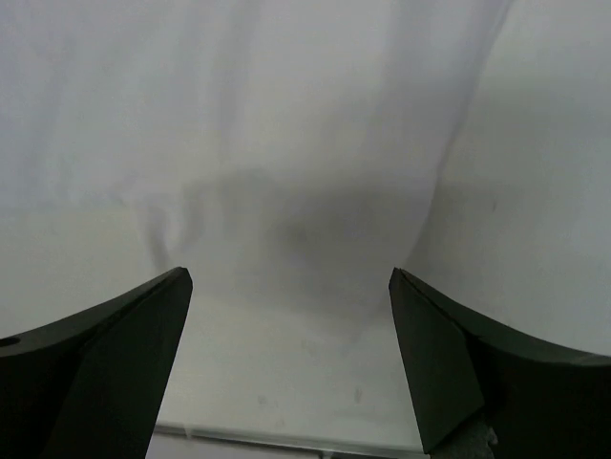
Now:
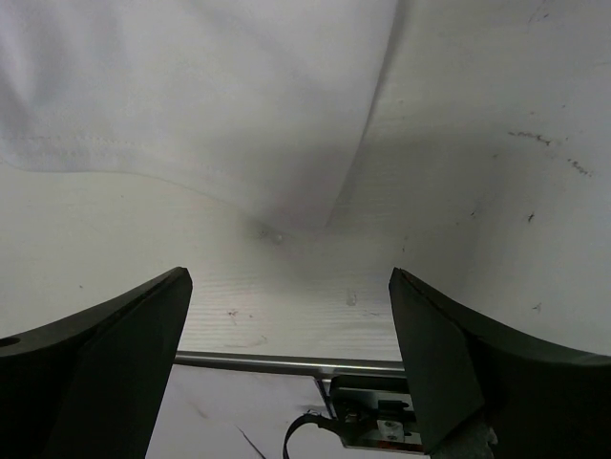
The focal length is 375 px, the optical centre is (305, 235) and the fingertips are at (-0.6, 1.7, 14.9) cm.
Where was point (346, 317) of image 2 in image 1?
[352, 411]
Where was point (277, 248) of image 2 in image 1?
[305, 351]
